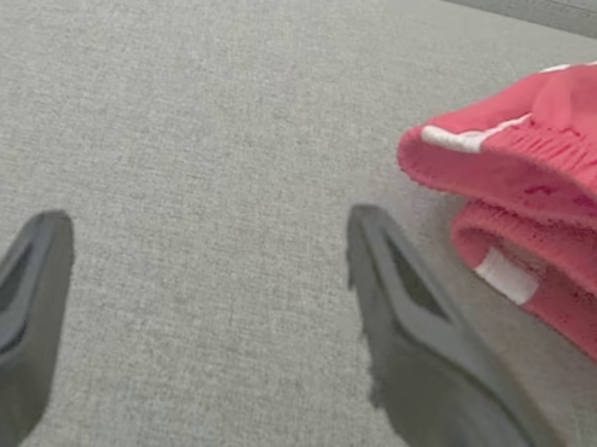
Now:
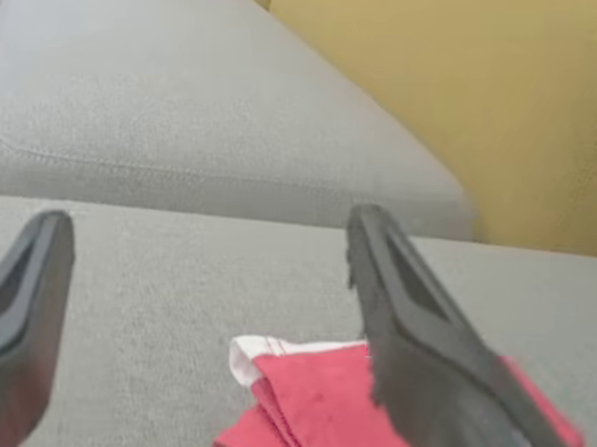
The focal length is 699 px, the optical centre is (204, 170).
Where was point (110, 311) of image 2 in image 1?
[456, 72]
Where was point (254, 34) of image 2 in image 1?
out of view
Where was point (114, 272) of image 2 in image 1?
[452, 43]
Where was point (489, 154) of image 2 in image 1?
out of view
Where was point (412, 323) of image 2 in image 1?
on the gripper
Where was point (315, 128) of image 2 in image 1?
out of view
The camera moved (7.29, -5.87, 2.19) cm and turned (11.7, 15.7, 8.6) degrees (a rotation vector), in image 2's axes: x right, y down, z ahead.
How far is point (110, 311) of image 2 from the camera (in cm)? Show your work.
Same point in image 1: (456, 72)
Lens distortion: small
Corrected for the turn = (456, 72) rotated by (-11.7, -15.7, -8.6) degrees = (247, 197)
Shift in x = 247 - 110 = 137 px
Pixels from centre = 247 - 204 = 43 px
Depth = (focal length × move right - pixels from centre × move ahead) / shift = (699 × 7.29 - 43 × 2.19) / 137 = (5095.71 - 94.17) / 137 = 5001.54 / 137 = 36.5 cm
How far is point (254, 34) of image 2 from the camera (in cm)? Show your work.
Same point in image 1: out of view, so can't triangulate
Estimated depth ≈ 115.0 cm
